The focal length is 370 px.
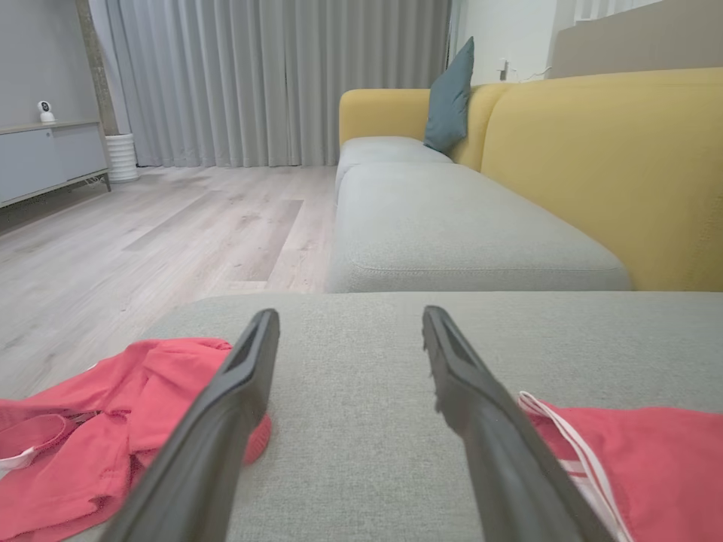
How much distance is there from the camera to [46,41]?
245.9 cm

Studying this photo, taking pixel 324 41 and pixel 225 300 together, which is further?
pixel 324 41

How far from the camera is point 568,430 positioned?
231 millimetres

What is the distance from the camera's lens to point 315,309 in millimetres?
465

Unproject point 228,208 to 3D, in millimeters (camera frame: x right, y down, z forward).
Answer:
(-825, -386, 2269)

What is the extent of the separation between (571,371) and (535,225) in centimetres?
54.5

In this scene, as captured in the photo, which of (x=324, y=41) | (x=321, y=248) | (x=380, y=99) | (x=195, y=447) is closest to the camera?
(x=195, y=447)

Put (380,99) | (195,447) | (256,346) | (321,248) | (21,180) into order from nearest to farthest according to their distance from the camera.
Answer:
(195,447), (256,346), (321,248), (21,180), (380,99)

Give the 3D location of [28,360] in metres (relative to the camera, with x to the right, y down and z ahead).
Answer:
(-0.889, 0.238, 0.914)

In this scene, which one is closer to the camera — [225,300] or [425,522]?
[425,522]

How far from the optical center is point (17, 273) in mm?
1386

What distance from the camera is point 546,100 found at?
1.132 m

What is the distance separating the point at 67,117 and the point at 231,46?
1.498m

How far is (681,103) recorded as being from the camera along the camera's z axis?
662mm

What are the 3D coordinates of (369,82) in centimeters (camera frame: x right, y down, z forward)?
(7.1, -175.2, 347.5)

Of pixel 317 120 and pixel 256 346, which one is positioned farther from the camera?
pixel 317 120

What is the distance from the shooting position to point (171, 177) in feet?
10.391

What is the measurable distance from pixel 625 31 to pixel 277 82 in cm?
293.0

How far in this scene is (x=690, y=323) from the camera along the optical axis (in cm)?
41.5

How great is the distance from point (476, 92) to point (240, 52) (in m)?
2.507

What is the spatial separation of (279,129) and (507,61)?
2211mm

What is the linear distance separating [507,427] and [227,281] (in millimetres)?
1387

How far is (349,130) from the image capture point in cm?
279.4
